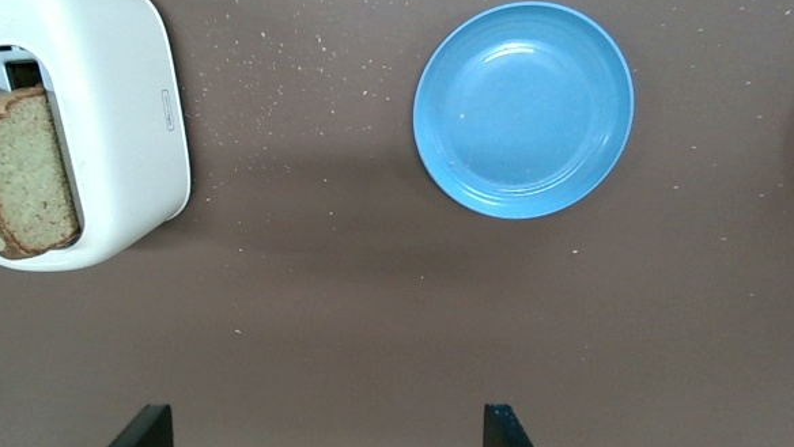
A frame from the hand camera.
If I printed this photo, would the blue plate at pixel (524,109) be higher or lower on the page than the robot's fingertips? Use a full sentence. The blue plate at pixel (524,109) is higher in the photo.
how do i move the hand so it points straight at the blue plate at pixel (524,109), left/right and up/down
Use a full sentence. 6.4 inches to the right and 5.3 inches up should do it.
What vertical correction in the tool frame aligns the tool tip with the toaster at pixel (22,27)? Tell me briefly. It's 6.8 inches up in the gripper's frame.
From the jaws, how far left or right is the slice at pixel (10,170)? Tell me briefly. Just about 8.6 inches to the left.
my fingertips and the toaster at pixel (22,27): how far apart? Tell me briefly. The gap is 13.7 inches.
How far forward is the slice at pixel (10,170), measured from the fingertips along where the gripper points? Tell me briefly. 7.0 inches from the fingertips.
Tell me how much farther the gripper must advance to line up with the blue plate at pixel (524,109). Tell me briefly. About 13.7 inches along the axis.
